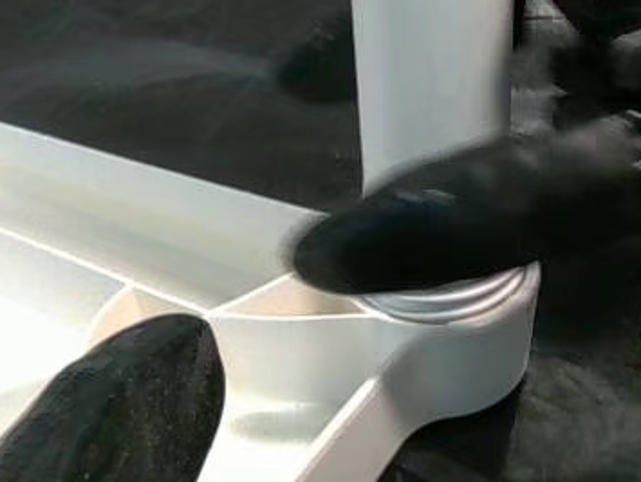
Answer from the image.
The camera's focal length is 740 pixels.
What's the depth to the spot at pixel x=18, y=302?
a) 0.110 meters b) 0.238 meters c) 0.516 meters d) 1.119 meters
b) 0.238 meters

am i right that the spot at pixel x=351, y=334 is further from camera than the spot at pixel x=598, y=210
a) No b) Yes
b) Yes

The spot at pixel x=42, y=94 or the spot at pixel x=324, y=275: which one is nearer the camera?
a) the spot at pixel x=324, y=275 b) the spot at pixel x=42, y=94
a) the spot at pixel x=324, y=275

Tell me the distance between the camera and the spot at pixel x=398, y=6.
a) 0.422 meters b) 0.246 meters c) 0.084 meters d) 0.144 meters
d) 0.144 meters

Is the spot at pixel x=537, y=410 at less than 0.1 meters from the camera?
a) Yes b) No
b) No

